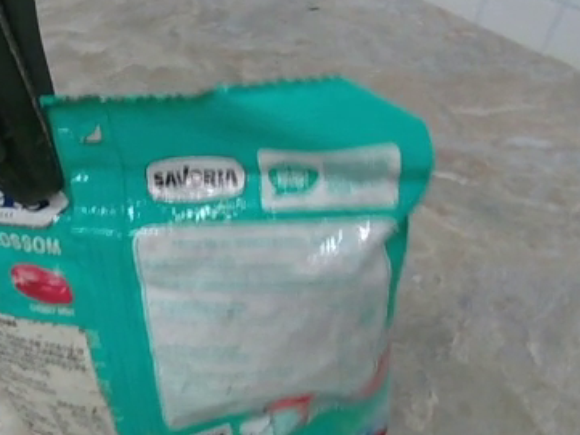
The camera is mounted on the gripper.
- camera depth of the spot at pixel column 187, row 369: 0.154m
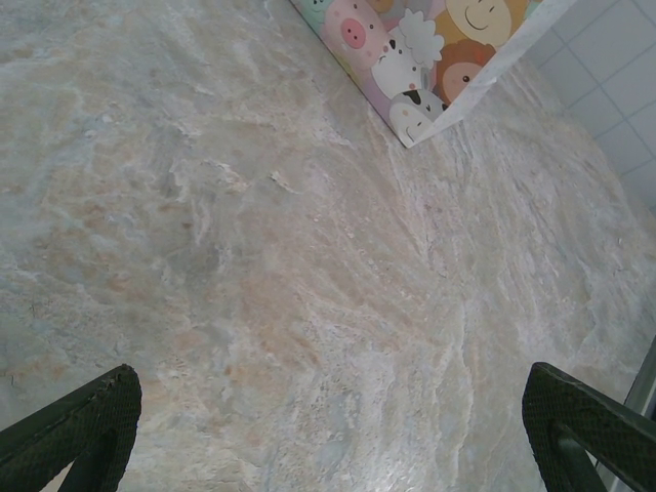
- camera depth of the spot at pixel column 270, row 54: 0.350m
